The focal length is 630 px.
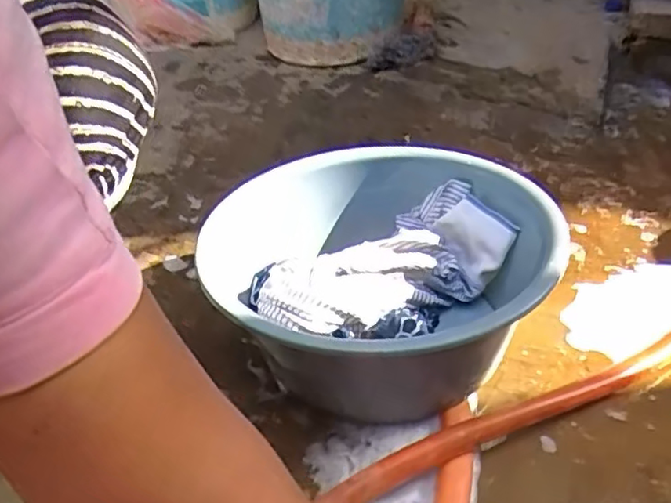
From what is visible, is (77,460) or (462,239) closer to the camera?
(77,460)

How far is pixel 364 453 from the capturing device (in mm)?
581

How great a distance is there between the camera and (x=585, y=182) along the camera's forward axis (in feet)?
3.027

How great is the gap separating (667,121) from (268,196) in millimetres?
784

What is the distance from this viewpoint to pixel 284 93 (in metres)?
1.124

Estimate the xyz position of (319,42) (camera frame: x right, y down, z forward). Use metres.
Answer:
(-0.028, -0.371, 1.115)

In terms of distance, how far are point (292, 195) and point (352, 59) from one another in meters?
0.471

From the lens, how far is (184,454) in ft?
0.685

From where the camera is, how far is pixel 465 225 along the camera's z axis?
708 millimetres

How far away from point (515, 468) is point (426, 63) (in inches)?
31.40

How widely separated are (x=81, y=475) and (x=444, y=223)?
1.896 ft

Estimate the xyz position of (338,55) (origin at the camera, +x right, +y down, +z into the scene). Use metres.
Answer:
(0.005, -0.351, 1.120)

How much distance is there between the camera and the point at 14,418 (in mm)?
192

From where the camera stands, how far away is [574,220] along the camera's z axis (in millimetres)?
872

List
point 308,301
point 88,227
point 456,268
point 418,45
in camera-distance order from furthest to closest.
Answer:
1. point 418,45
2. point 456,268
3. point 308,301
4. point 88,227

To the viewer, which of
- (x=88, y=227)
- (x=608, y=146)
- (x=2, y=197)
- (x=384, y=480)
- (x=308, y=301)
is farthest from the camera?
(x=608, y=146)

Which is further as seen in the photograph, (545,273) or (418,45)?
(418,45)

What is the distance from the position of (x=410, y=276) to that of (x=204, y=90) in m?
0.668

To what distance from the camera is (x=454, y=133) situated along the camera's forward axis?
1.021 meters

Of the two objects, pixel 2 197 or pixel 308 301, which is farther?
pixel 308 301

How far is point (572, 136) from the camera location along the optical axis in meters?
0.990

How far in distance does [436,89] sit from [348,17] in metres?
0.201

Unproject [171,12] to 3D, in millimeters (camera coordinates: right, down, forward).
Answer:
(-326, -474, 1251)
